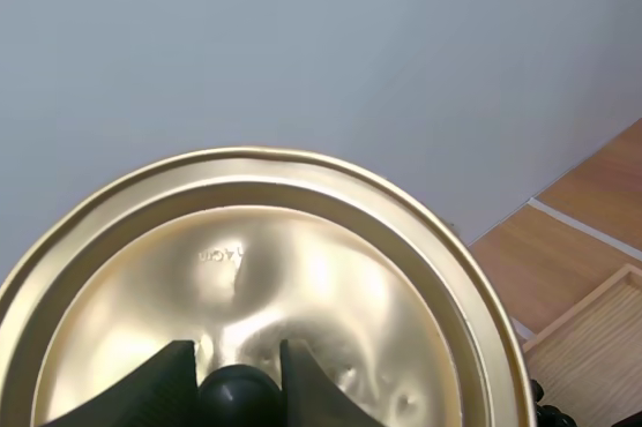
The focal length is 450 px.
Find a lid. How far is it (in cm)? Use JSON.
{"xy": [240, 249], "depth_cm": 14.5}
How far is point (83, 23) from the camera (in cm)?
25.5
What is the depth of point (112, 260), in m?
0.15
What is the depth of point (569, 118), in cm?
55.5
